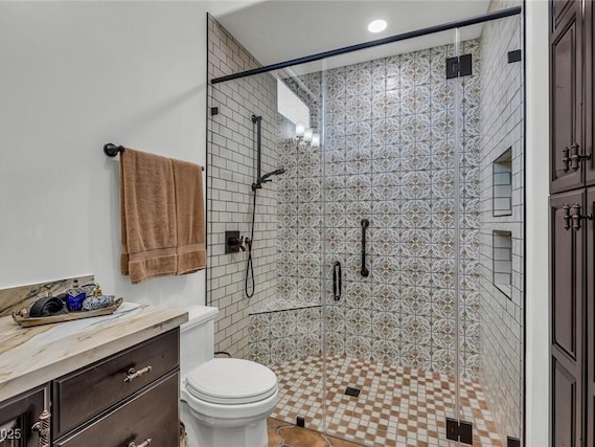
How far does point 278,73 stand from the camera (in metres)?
2.42

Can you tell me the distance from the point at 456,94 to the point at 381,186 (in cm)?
87

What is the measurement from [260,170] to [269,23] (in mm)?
1080

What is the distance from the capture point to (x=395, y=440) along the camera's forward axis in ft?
6.08

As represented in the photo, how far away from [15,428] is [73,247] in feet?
2.85

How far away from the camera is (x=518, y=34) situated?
66.0 inches

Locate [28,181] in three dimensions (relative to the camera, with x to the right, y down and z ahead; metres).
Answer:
(-1.04, -0.16, 1.22)

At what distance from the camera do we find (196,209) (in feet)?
6.43

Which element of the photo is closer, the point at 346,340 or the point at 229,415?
the point at 229,415

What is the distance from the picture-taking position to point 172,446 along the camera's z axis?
1.11m

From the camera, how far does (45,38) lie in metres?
1.28

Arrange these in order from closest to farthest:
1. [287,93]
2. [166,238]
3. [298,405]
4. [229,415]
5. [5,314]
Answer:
[5,314]
[229,415]
[166,238]
[298,405]
[287,93]

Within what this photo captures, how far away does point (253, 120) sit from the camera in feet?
8.47

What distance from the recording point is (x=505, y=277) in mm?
1921

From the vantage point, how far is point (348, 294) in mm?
2759

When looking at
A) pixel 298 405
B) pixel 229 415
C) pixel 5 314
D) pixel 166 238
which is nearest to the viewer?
pixel 5 314

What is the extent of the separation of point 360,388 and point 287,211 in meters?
1.50

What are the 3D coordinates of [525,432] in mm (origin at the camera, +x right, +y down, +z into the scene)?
(1153, 1058, 1605)

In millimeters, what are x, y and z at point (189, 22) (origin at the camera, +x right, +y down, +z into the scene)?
(-712, -1326, 2090)

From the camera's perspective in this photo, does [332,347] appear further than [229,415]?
Yes

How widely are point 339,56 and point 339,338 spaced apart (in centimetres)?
226

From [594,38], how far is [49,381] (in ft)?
5.92
